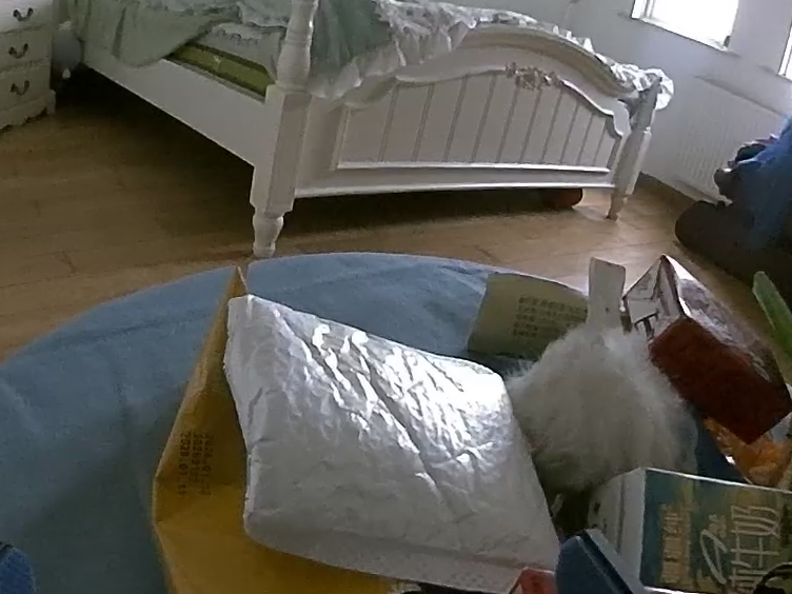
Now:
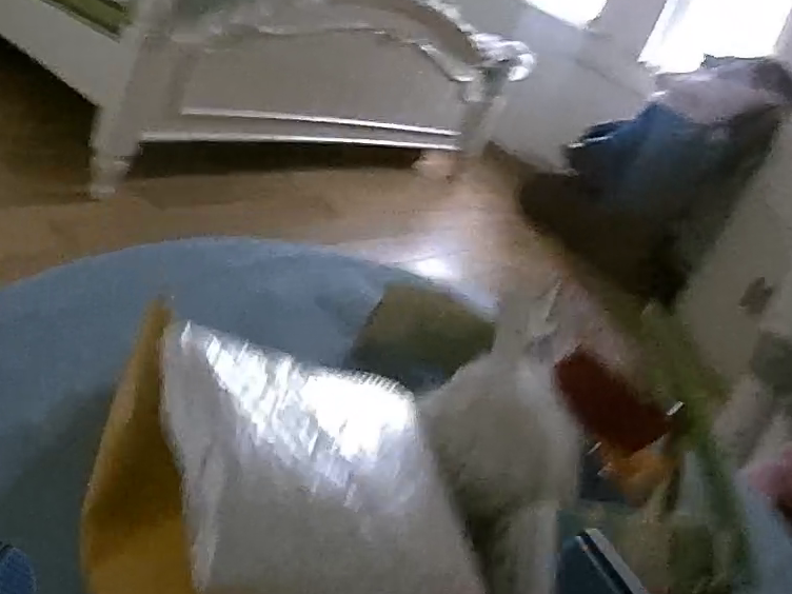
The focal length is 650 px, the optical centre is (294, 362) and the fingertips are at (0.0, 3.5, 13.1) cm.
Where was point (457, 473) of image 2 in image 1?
[543, 445]
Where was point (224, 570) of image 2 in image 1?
[265, 507]
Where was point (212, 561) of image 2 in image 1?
[253, 498]
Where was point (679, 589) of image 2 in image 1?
[788, 568]
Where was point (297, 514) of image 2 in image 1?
[345, 457]
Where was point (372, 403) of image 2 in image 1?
[448, 373]
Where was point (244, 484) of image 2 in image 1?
[288, 426]
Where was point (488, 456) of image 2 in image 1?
[573, 425]
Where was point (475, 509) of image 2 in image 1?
[565, 481]
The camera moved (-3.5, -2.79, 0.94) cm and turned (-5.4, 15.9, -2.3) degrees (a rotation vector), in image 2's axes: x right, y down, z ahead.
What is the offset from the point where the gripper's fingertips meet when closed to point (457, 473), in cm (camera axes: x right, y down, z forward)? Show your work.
Match in image 1: (543, 445)
Lens distortion: small
Without the rotation = (543, 445) rotated by (5.4, -15.9, 2.3) degrees = (348, 385)
Disparity in x = 348 - 457 = -109 px
Pixels from centre = 348 - 294 = 54 px
Depth = (focal length * move right - pixels from centre * move ahead) / disparity = (650 * (-3.5) - 54 * 0.94) / (-109) = (-2275 - 50.76) / (-109) = -2325.76 / (-109) = 21.3 cm
Right of the camera: about 5.6 cm
Down from the camera: about 3.8 cm
Offset = (right, down, depth) - fingertips = (5.6, 3.8, 21.3) - (0.0, 3.5, 13.1) = (5.6, 0.3, 8.2) cm
Between the fingers? no
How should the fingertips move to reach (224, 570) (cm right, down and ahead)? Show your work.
Match in image 1: (265, 507)
Lens distortion: small
Without the rotation = (265, 507) rotated by (5.4, -15.9, 2.3) degrees = (74, 444)
Disparity in x = 74 - 224 = -150 px
Pixels from centre = 74 - 294 = -220 px
Depth = (focal length * move right - pixels from centre * move ahead) / disparity = (650 * (-3.5) - (-220) * 0.94) / (-150) = (-2275 - (-206.8)) / (-150) = -2068.2 / (-150) = 13.8 cm
Right of the camera: about -1.5 cm
Down from the camera: about 4.6 cm
Offset = (right, down, depth) - fingertips = (-1.5, 4.6, 13.8) - (0.0, 3.5, 13.1) = (-1.5, 1.1, 0.7) cm
Between the fingers? maybe
